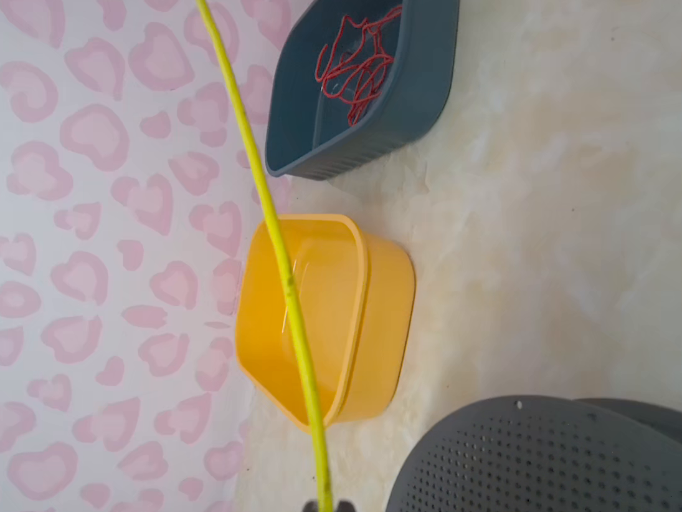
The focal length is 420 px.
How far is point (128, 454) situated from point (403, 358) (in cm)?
43.3

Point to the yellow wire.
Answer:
(261,184)

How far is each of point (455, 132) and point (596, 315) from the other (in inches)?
6.70

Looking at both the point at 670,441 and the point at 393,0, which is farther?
the point at 393,0

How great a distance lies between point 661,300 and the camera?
20.1 cm

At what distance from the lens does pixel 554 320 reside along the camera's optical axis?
0.794ft

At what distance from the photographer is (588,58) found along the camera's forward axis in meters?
0.256

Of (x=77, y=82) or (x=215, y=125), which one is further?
(x=215, y=125)

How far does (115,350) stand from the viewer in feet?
1.724

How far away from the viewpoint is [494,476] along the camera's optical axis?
0.180m

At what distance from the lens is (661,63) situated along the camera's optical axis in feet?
0.732

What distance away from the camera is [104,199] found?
1.676ft

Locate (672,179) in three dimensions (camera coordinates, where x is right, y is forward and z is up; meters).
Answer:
(0.158, 0.208, 0.033)

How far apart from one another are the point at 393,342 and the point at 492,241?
10.0 centimetres

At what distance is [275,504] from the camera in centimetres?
47.3

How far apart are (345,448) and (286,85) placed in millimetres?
387

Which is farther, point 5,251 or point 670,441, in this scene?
point 5,251

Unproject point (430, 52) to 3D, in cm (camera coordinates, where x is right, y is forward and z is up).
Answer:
(6.5, 32.5, 14.0)
